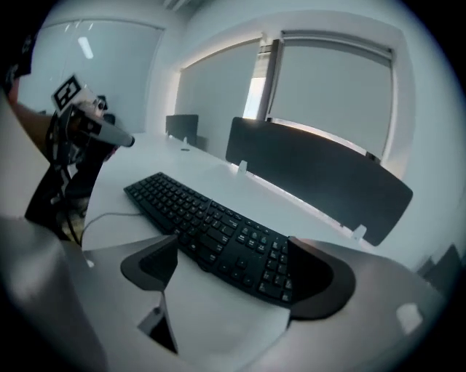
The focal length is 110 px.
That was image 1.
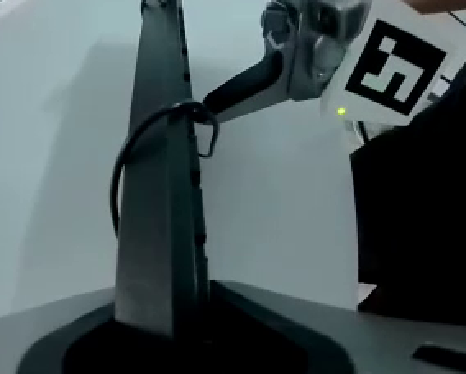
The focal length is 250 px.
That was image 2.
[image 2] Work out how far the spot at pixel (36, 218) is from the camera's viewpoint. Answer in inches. 5.8in
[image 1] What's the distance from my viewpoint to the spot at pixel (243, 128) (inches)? 18.5in
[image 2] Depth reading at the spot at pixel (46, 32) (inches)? 9.5in
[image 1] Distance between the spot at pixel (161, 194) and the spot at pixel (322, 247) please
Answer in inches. 11.5in
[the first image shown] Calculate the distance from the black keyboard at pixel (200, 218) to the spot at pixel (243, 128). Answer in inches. 16.9in
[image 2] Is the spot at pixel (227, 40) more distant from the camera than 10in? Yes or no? yes
